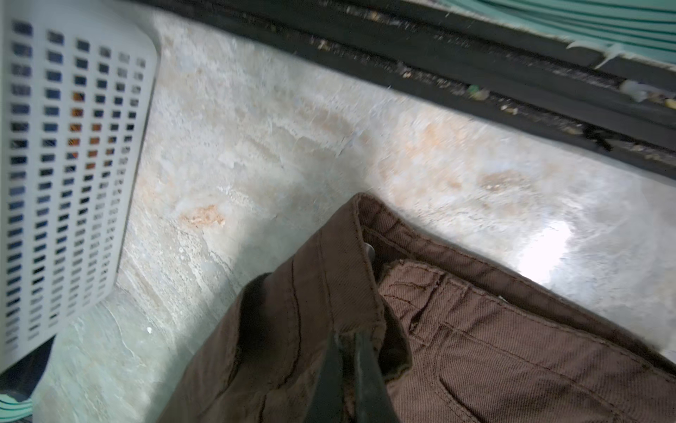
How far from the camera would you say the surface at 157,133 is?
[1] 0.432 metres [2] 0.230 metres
2
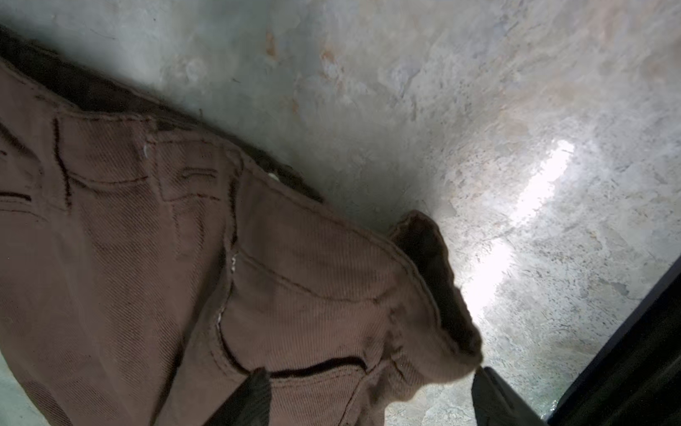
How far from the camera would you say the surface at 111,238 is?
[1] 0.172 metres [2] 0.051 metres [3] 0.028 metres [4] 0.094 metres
1
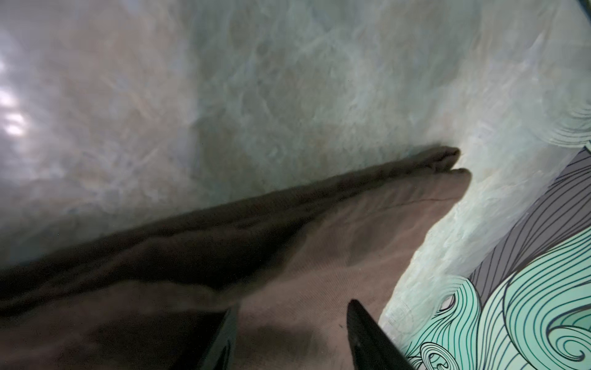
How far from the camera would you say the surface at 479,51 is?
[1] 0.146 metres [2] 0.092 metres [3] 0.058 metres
2
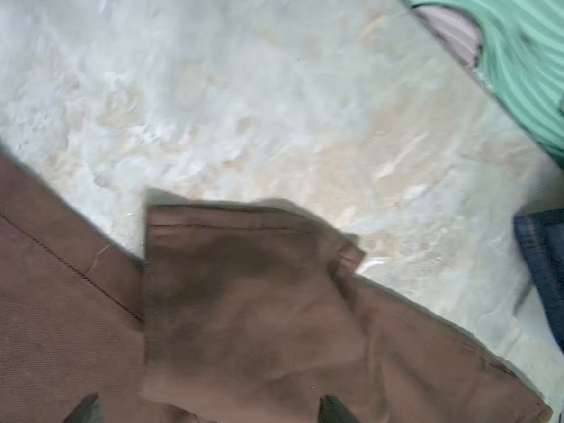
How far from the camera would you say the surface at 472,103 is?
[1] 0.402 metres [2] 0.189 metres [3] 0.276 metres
1
